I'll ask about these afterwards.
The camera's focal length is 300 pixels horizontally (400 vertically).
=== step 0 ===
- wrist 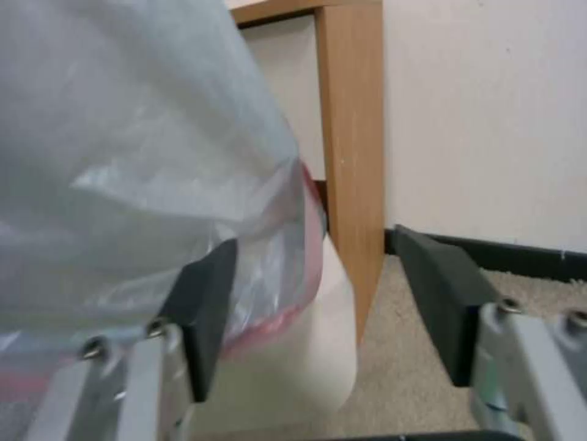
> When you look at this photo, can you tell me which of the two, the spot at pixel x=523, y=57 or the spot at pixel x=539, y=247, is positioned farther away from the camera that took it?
spot at pixel x=539, y=247
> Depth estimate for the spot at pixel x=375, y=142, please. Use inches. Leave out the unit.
23.1
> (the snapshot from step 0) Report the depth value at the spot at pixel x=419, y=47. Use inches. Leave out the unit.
23.2
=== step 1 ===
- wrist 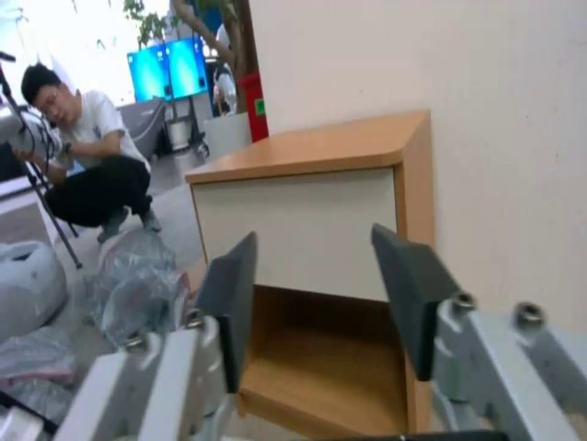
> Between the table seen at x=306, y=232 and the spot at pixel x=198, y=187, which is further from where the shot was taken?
spot at pixel x=198, y=187
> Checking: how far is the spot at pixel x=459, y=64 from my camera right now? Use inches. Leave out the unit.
23.6
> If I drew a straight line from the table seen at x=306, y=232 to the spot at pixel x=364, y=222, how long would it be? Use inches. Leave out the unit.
3.8
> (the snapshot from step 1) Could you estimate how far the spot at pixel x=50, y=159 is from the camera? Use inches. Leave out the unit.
57.7
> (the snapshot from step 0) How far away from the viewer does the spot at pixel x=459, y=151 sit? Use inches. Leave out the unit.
24.7
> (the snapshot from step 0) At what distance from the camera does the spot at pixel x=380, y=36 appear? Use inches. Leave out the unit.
22.9
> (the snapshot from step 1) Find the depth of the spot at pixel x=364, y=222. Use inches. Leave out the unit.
16.7
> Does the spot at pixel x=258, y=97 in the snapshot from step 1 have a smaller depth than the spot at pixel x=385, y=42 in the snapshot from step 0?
No
